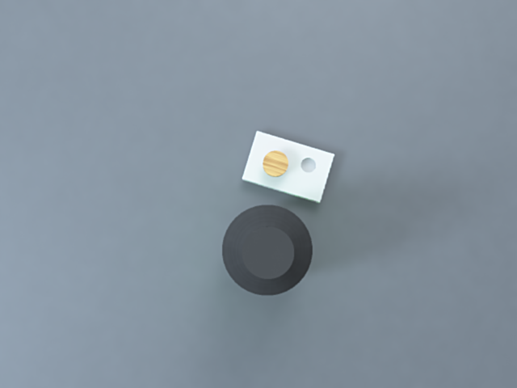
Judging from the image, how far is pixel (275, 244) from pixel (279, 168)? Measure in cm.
12
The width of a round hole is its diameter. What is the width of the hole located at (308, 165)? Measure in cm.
1
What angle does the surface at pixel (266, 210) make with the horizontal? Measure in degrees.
58
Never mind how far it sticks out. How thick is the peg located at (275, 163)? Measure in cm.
2
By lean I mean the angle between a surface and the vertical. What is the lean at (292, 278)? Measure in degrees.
32
